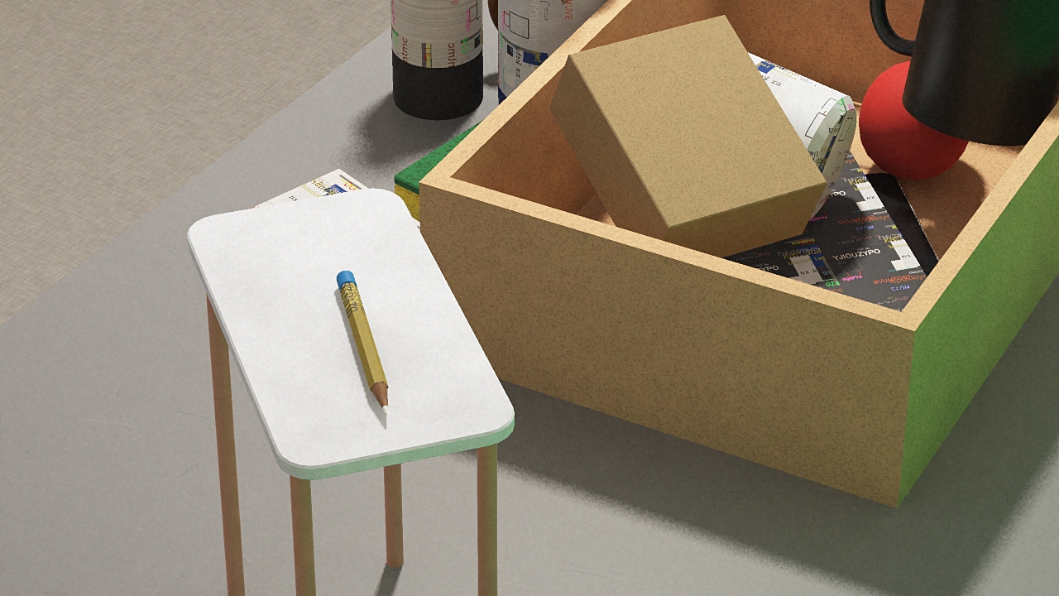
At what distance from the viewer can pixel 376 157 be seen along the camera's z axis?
1.911 metres

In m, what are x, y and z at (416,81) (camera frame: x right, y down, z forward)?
(-0.074, -0.141, 1.935)

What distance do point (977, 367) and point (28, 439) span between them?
54.1cm

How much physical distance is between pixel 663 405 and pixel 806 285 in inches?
5.01

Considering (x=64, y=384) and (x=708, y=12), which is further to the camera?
(x=708, y=12)

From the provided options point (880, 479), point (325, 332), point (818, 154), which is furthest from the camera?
point (818, 154)

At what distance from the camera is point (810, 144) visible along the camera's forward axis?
5.696 ft

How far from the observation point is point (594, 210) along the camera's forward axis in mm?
1857

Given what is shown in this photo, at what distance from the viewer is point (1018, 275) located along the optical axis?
1720 millimetres

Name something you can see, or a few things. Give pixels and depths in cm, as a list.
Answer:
- box [687,140]: 166.4 cm

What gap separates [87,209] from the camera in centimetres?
300.2

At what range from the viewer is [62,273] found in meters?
2.909

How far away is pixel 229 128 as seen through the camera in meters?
3.129

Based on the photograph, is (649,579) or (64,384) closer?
(649,579)

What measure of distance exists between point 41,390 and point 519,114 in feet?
1.049

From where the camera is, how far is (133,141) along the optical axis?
10.194 feet

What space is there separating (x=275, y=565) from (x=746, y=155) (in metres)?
0.352

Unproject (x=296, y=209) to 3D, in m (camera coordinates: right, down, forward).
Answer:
(-0.114, -0.043, 1.451)
